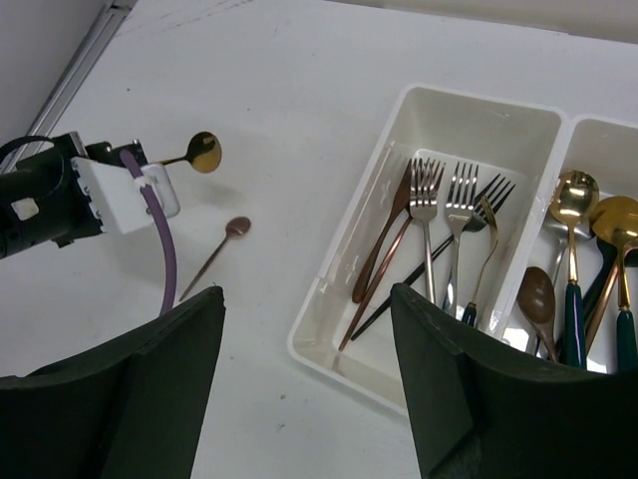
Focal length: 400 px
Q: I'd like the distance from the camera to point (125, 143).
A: Somewhere near 56.4 centimeters.
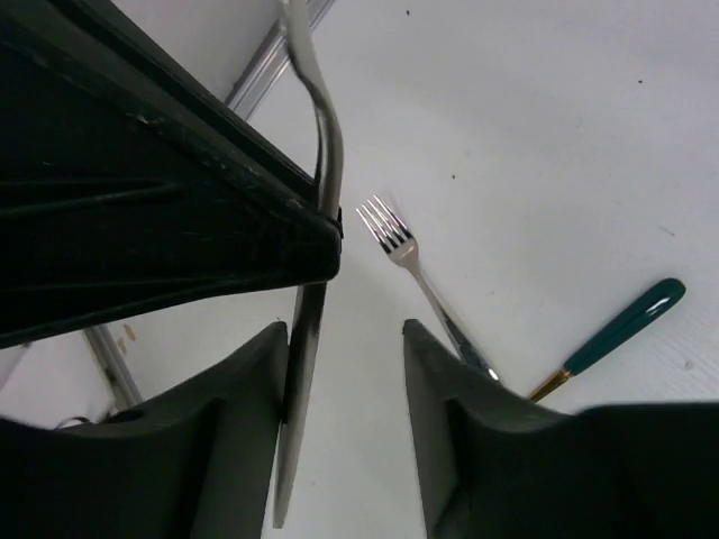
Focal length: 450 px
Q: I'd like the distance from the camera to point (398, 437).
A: Somewhere near 32.8 centimeters.
